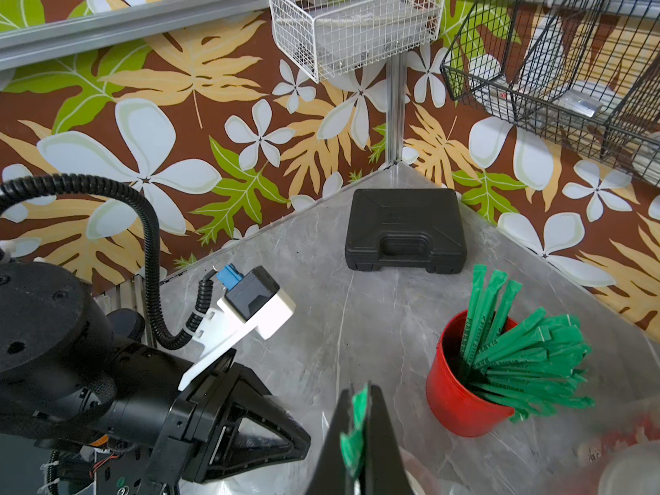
3D dist point 177,72 to point 577,107 ... 60.6 centimeters.
distance point 476,63 to point 241,116 ... 46.6 centimeters.
point 577,107 z distance from camera ... 34.3 centimeters.
viewer distance to point 177,72 ... 48.4 centimeters.
point 387,96 depth from viewpoint ... 72.5 centimeters.
depth to point 334,431 ... 7.6 centimeters.
nearer of point 227,153 and point 476,63 ... Point 476,63.
